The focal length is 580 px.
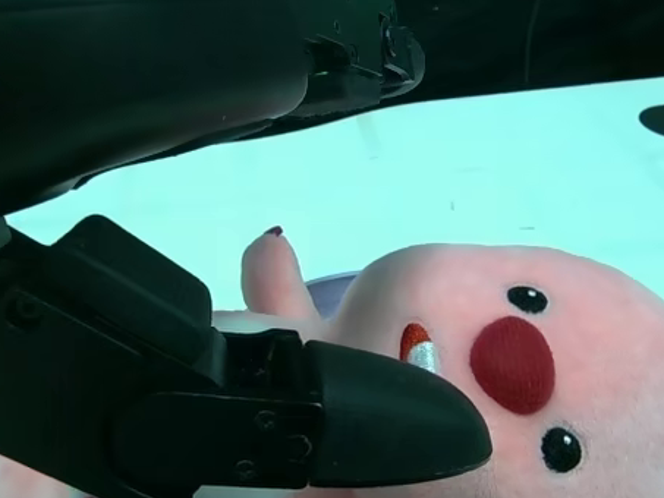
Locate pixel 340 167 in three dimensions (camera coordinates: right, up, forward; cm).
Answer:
(0.6, 5.9, 42.3)

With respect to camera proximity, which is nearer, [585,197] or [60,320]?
[60,320]

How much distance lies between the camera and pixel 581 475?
5.08 inches

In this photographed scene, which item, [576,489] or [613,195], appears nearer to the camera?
[576,489]

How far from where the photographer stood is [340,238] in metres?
0.358

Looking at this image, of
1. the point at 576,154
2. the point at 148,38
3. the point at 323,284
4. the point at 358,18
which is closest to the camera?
the point at 148,38

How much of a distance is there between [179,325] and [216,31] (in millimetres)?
42

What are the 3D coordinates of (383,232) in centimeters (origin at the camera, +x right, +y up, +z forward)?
(3.1, 1.0, 36.1)

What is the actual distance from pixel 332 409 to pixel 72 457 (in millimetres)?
38

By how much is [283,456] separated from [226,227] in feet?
0.961

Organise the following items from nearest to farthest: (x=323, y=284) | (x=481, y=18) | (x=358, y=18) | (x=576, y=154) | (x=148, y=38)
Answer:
(x=148, y=38)
(x=358, y=18)
(x=323, y=284)
(x=576, y=154)
(x=481, y=18)

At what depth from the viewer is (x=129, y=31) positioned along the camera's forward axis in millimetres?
61

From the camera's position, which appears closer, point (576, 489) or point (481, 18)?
point (576, 489)

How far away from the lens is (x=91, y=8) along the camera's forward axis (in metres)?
0.058

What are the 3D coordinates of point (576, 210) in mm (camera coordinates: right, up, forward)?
(154, 24, 369)

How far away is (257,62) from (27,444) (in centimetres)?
6.1

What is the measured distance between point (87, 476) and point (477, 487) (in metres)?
0.079

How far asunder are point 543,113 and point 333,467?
44.0cm

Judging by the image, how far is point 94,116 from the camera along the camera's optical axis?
6.0cm

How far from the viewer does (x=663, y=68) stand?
0.765m

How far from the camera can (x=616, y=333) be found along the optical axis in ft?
0.478

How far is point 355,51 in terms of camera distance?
0.122m

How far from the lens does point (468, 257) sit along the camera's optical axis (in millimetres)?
163
